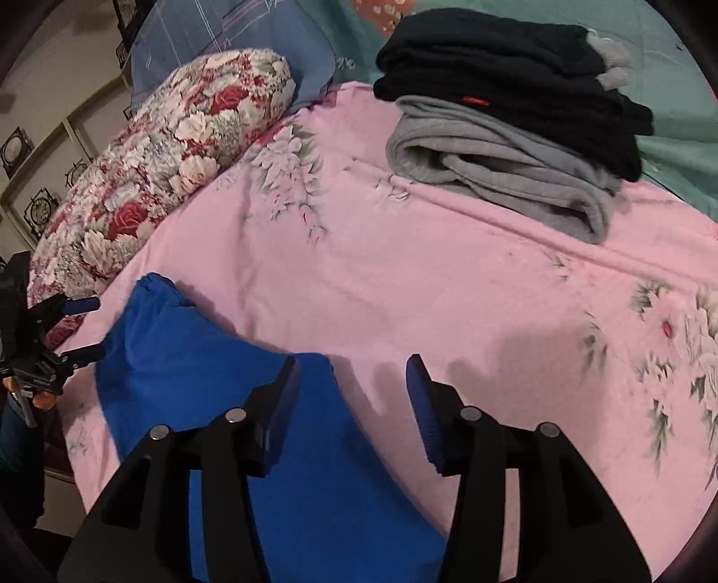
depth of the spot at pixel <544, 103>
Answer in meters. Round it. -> Approx. 0.14 meters.
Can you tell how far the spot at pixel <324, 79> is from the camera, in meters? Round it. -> Approx. 0.39 meters.
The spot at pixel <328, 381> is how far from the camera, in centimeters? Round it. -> Approx. 17 centimeters.
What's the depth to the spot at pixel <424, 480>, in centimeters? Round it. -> Approx. 14 centimeters.
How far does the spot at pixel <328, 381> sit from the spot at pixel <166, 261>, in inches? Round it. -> Approx. 12 inches.
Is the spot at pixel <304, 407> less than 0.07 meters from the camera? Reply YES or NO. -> NO.
